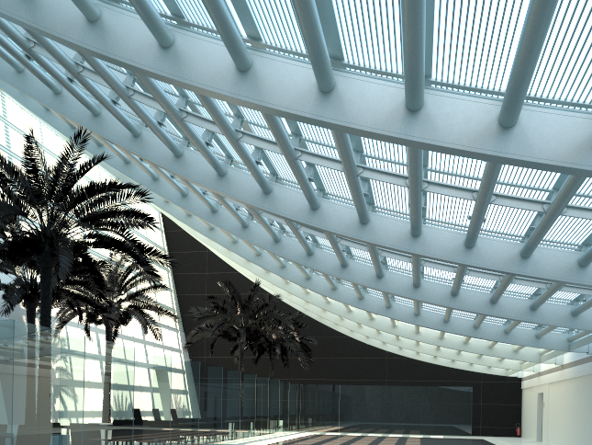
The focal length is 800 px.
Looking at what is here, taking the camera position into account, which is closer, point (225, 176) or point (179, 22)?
point (179, 22)

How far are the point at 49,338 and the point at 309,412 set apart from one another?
102 feet

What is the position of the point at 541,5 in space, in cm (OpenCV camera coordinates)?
(173, -148, 635)

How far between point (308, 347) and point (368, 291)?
1751 cm

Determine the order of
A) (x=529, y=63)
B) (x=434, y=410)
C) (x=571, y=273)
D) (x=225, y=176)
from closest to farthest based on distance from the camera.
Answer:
(x=529, y=63) → (x=571, y=273) → (x=225, y=176) → (x=434, y=410)

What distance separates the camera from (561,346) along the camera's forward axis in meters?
25.7

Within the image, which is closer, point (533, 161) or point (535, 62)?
point (535, 62)

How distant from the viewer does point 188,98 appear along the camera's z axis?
1290cm

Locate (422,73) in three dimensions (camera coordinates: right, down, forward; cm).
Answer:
(117, -134, 811)

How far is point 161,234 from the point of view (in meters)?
47.5

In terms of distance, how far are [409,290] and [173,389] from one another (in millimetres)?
6686

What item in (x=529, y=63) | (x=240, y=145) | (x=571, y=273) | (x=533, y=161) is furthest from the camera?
(x=571, y=273)

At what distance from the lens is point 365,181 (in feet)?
45.0

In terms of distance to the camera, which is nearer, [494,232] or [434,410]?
[494,232]

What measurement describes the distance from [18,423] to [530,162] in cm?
877

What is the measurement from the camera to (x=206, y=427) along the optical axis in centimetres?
2411

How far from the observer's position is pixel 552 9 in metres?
6.44

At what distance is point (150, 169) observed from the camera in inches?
857

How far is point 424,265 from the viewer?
705 inches

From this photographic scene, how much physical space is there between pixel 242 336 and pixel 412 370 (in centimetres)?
1497

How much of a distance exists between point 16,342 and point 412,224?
6.89 m

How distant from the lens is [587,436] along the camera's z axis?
26.3 m

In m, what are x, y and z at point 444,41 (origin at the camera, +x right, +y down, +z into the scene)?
(1.37, -1.62, 8.17)
